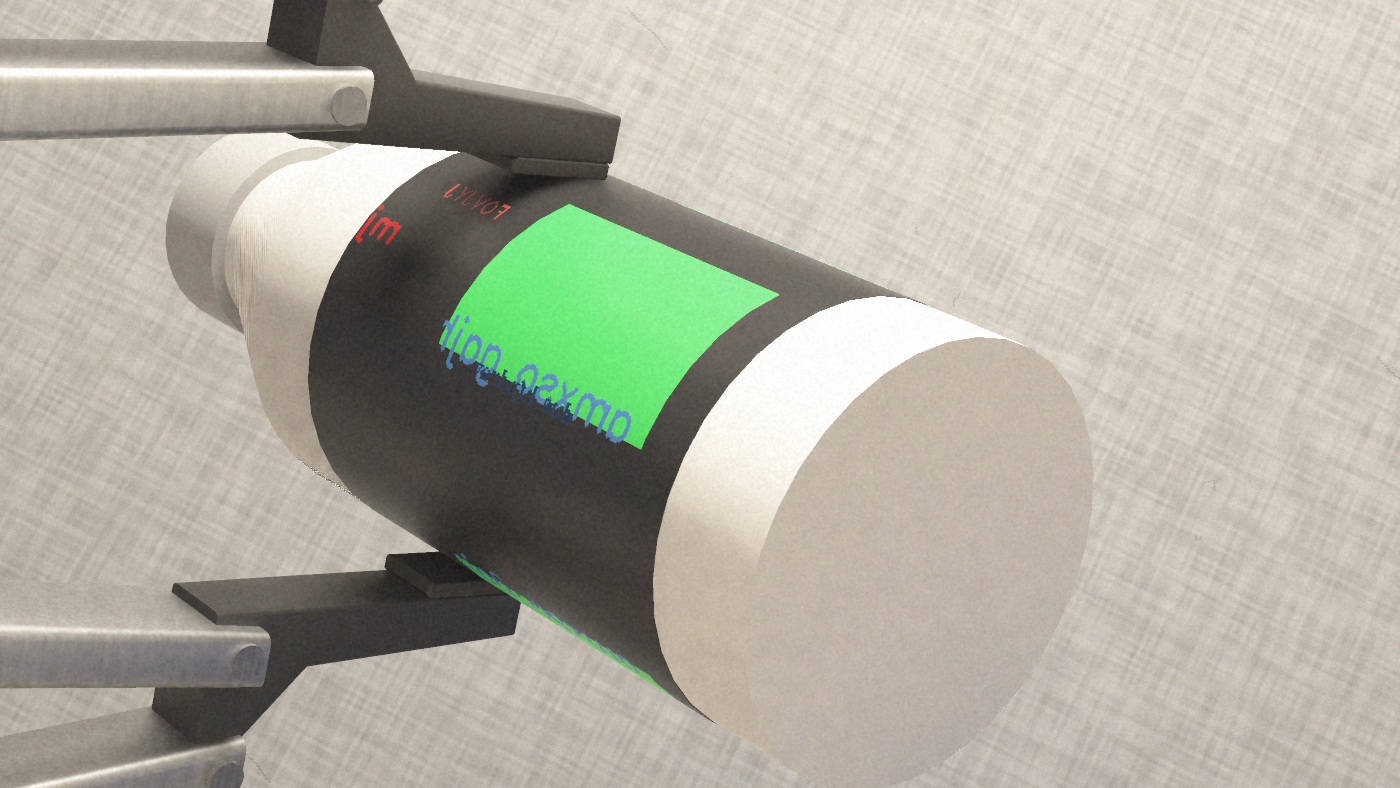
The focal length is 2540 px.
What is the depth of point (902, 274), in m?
0.552
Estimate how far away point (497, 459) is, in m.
0.288
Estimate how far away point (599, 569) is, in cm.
27.7
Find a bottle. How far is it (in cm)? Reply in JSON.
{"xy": [661, 435], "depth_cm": 27.0}
